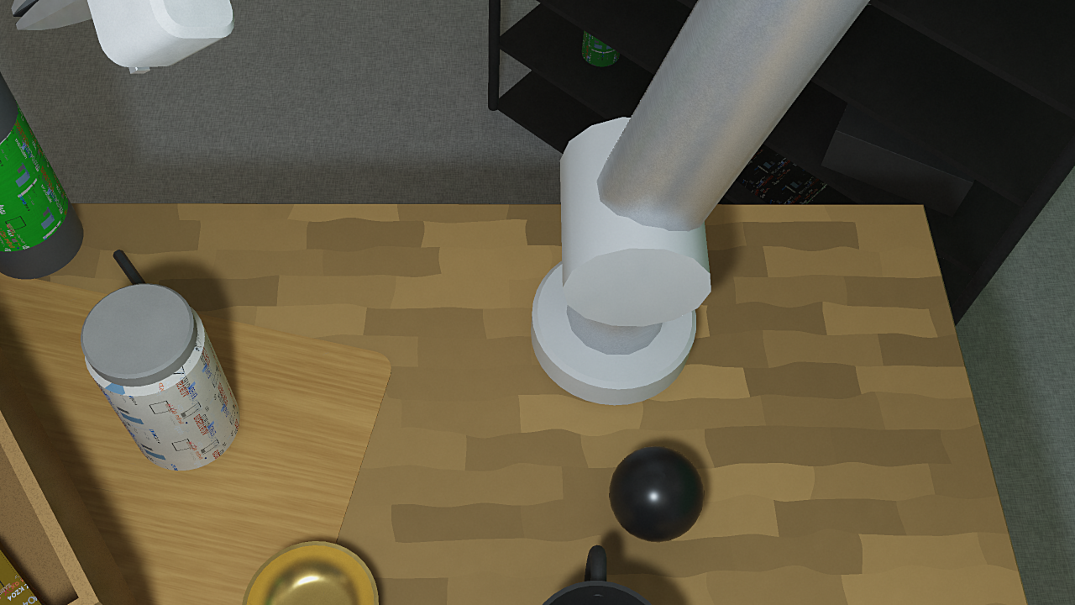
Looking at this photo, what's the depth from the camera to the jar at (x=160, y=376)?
26.9in
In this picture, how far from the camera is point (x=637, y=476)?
29.4in
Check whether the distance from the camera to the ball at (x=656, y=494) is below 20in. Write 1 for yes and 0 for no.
0
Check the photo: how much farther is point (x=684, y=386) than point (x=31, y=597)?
5.6in
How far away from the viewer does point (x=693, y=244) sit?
27.3in
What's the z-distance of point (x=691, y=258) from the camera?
27.0in
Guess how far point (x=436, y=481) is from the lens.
31.7in
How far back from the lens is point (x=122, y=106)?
74.7in
